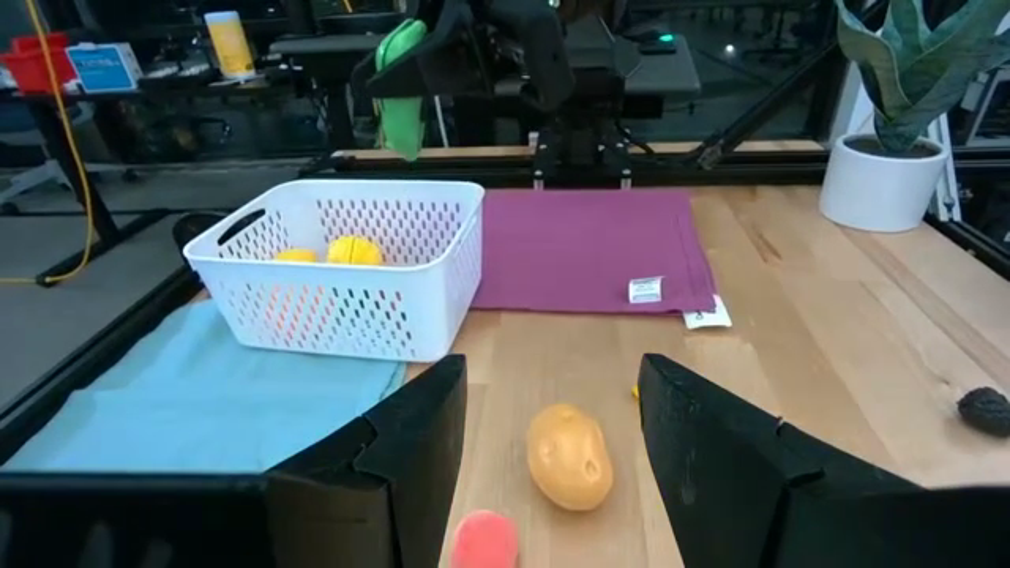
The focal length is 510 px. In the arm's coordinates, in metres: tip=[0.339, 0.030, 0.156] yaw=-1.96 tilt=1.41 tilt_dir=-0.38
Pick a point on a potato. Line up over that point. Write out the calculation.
Potato: pixel (565, 447)
Spot straight below the gripper: below the picture
Offset right in the picture ≈ 0.012 m
Offset up in the picture ≈ 0.098 m
Picture right, in the arm's axes = (cos(yaw), sin(yaw)) = (cos(-1.96), sin(-1.96)) = (-0.379, -0.925)
Picture up, in the arm's axes = (-sin(yaw), cos(yaw)) = (0.925, -0.379)
Move = offset right × picture right + offset up × picture up = 0.012 × (-0.379, -0.925) + 0.098 × (0.925, -0.379) = (0.086, -0.048) m
Target = tip + move = (0.339, 0.030) + (0.086, -0.048) = (0.425, -0.018) m
Distance to move = √(0.086² + (-0.048)²) = 0.098 m
Lined up before the move (within 0.02 m)? 0.098 ≥ 0.02, so no
